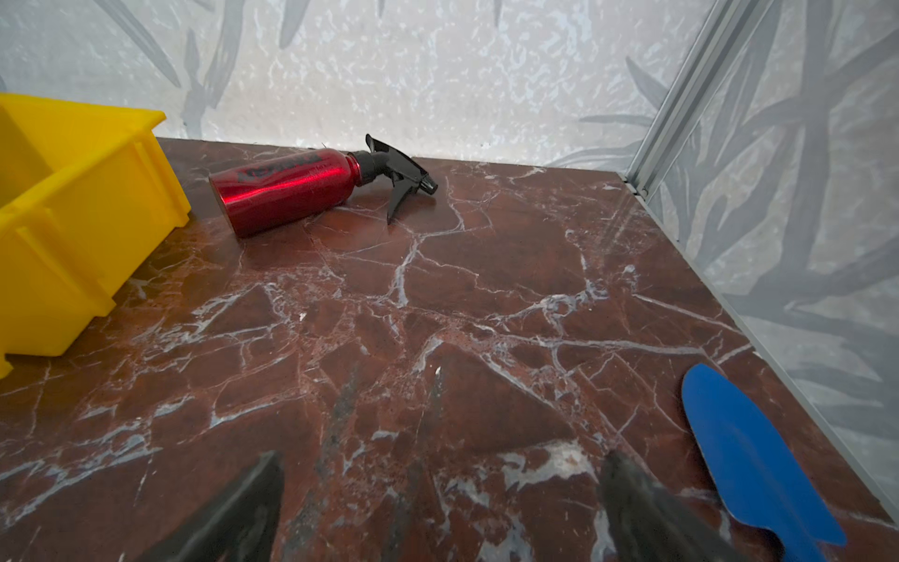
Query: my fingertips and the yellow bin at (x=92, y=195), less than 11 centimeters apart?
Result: no
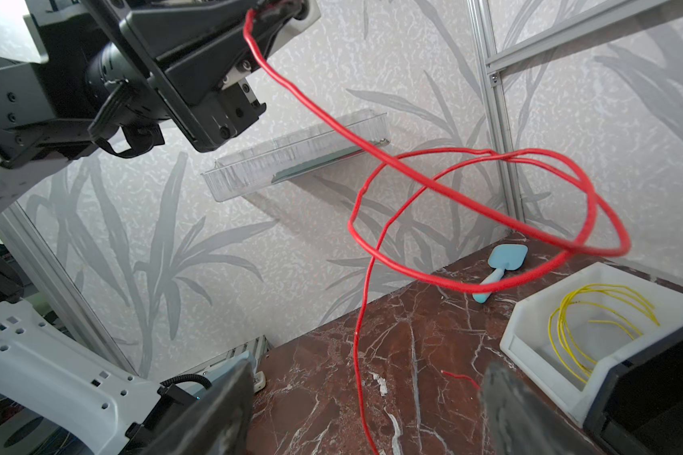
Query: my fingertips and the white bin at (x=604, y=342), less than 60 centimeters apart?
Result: yes
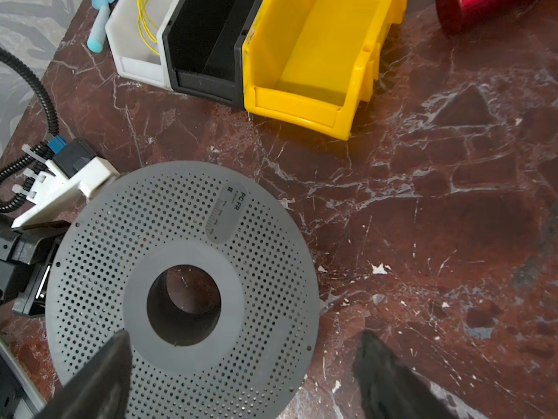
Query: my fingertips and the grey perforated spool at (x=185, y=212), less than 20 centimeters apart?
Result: yes
